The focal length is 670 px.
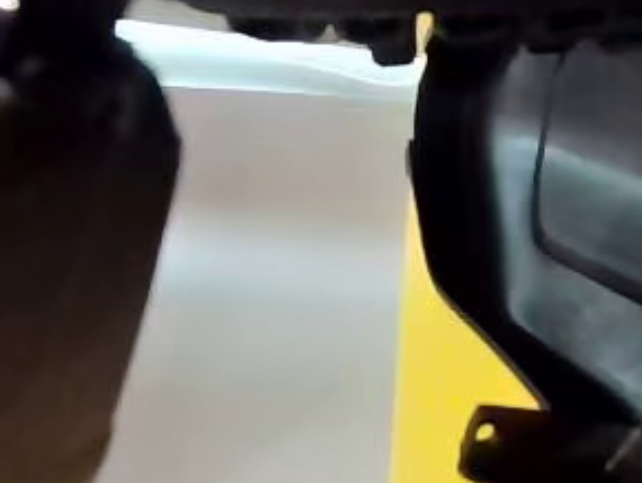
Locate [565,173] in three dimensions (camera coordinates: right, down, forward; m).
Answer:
(0.054, -0.015, 0.144)

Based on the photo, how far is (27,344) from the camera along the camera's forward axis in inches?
2.55

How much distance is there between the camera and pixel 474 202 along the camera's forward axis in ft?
0.561

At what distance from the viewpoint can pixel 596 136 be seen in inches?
5.25

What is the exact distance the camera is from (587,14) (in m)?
0.109

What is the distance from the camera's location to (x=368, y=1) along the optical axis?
73 mm

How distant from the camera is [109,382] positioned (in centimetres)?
8.0

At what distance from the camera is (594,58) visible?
0.128 meters

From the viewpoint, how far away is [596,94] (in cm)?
13.0

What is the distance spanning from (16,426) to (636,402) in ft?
0.385

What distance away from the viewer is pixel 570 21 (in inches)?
4.41

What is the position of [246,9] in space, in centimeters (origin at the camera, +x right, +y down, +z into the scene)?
(-0.9, -2.7, 7.6)

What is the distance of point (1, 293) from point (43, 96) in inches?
0.67

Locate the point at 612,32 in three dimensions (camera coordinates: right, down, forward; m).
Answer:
(0.052, -0.037, 0.113)
